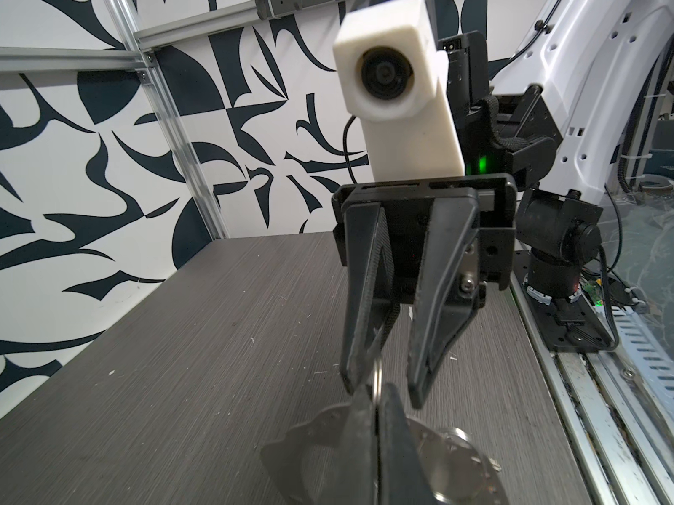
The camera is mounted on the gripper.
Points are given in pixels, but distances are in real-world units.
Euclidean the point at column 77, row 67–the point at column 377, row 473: 77.4 centimeters.
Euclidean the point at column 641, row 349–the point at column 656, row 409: 7.3 centimeters.
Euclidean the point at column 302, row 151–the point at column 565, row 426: 67.7 centimeters.
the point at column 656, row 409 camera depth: 23.9 centimeters.
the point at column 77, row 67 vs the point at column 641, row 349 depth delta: 27.6 centimeters.
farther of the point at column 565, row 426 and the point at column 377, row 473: The point at column 565, row 426.
